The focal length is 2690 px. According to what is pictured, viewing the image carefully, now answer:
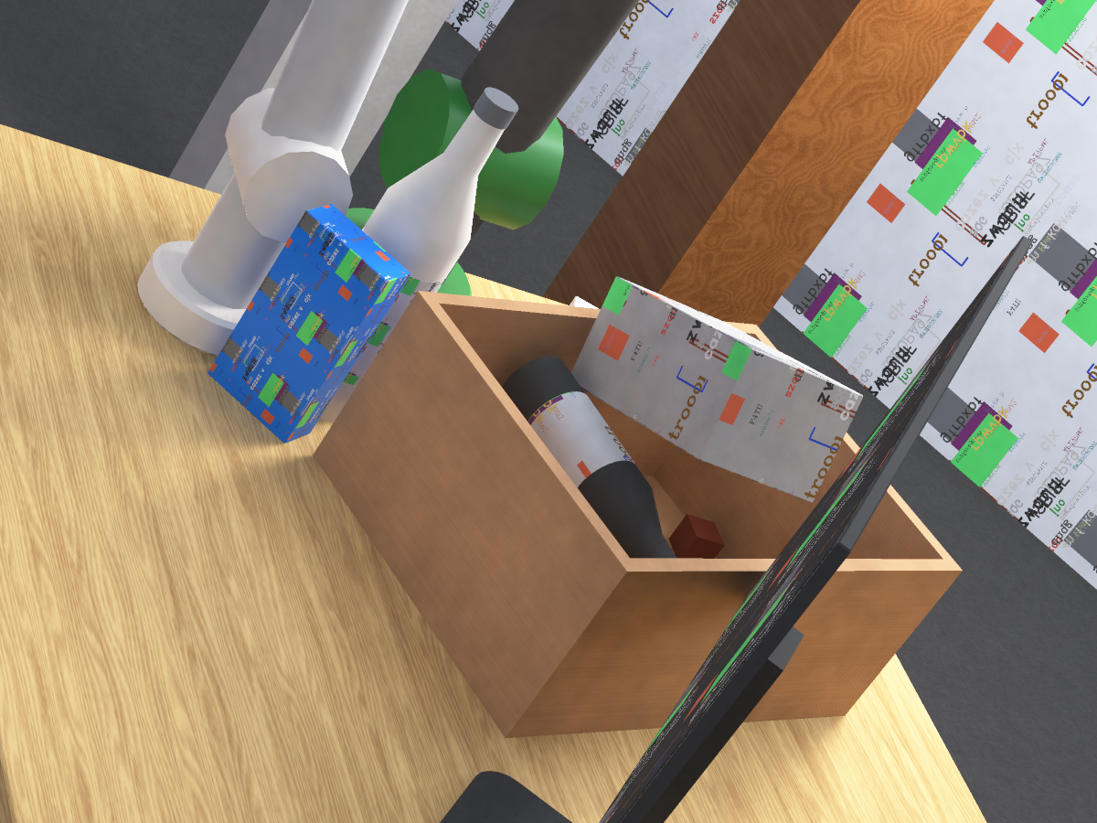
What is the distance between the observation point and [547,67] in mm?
2226

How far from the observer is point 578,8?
2194mm

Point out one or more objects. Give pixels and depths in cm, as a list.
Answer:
- box [308,323]: 206.5 cm

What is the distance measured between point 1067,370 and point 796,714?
271.8 centimetres

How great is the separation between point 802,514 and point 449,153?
1.474 feet

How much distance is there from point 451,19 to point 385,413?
330.8 centimetres

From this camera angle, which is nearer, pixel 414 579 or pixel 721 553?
pixel 414 579

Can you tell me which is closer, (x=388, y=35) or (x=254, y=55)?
(x=388, y=35)

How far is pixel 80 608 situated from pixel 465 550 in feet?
1.027

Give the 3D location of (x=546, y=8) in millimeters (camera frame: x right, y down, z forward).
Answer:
(-2, -330, 2204)

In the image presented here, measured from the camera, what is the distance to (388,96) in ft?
12.482

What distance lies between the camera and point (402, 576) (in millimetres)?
2032

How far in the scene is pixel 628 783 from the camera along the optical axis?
5.433ft

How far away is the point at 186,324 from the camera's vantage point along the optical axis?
6.966ft

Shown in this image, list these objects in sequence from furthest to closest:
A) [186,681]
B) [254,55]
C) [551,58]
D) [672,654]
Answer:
[254,55] → [551,58] → [672,654] → [186,681]

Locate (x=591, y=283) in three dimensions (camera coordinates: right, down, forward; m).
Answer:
(0.059, -0.172, 3.641)

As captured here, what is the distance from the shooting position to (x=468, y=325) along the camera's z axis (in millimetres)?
2075

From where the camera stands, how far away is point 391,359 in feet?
6.727
